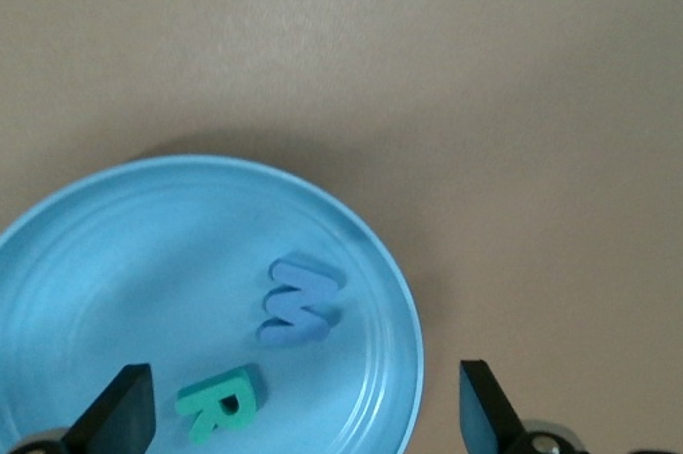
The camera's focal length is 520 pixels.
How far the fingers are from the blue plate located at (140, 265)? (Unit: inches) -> 4.1 inches.
